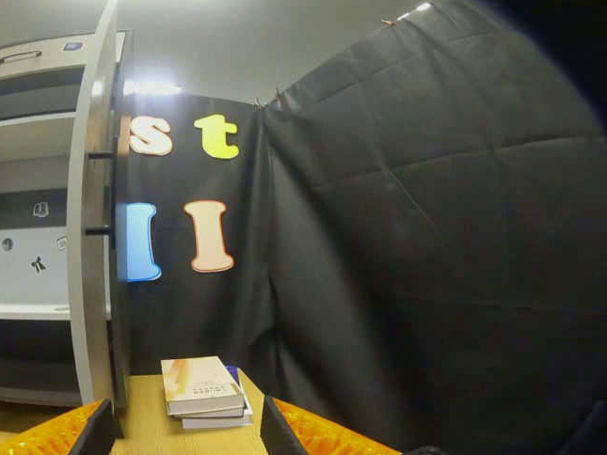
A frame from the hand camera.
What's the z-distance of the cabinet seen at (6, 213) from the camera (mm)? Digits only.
535

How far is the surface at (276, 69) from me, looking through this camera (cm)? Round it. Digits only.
169

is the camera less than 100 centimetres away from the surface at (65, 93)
yes

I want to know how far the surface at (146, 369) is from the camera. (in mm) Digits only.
876

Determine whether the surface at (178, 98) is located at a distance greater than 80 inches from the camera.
no

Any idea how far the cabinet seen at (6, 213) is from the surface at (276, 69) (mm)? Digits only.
1729

